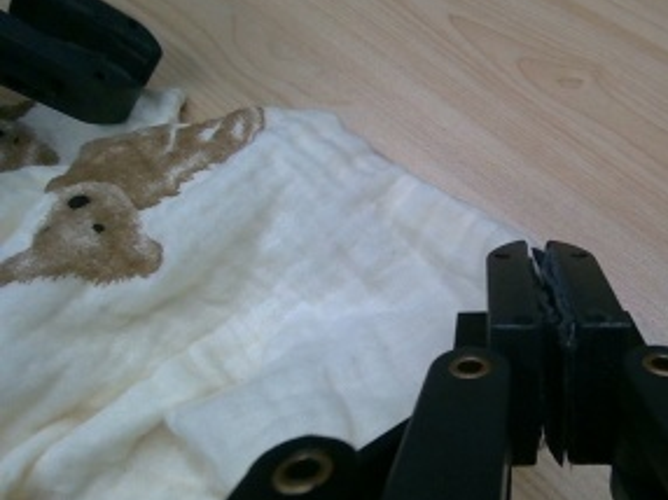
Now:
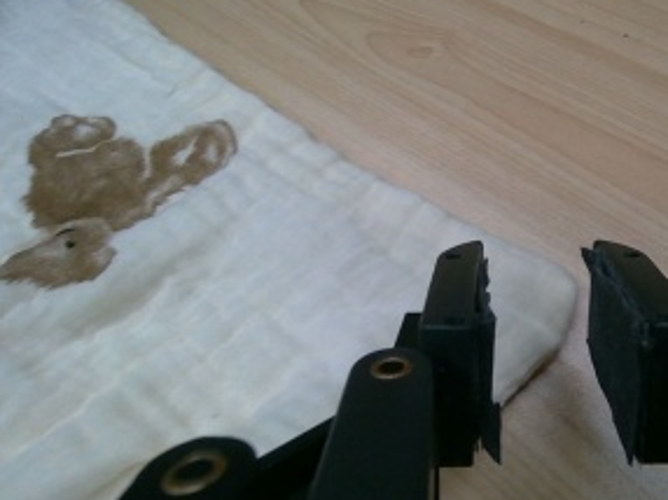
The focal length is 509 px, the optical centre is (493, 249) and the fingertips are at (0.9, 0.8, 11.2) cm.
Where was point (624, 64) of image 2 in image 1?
out of view
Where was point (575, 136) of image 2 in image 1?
out of view
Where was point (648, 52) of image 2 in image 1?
out of view
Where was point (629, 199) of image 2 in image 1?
out of view
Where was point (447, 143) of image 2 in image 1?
[603, 181]
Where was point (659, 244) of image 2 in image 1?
out of view
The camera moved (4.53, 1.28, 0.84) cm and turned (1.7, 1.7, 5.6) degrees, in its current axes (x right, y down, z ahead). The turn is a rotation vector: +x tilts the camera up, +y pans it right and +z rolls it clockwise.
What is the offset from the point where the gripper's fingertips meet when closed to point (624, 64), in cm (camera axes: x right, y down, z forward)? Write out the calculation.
Match in image 1: out of view, so can't triangulate
Estimated depth ≈ 18.7 cm
Right of the camera = (x - centre x) · depth / focal length = (624 - 493) · 18.7 / 509 = 4.8 cm
Down from the camera = (y - centre y) · depth / focal length = (64 - 249) · 18.7 / 509 = -6.8 cm
From the fingertips = (right, down, depth) - fingertips = (4.8, -6.8, 18.7) - (0.9, 0.8, 11.2) = (3.9, -7.6, 7.5) cm
Between the fingers? no
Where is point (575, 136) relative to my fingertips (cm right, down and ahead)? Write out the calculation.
Match in image 1: out of view, so can't triangulate
Estimated depth ≈ 16.9 cm
Right of the camera = (x - centre x) · depth / focal length = (575 - 493) · 16.9 / 509 = 2.7 cm
Down from the camera = (y - centre y) · depth / focal length = (136 - 249) · 16.9 / 509 = -3.8 cm
From the fingertips = (right, down, depth) - fingertips = (2.7, -3.8, 16.9) - (0.9, 0.8, 11.2) = (1.8, -4.6, 5.7) cm
Between the fingers? no
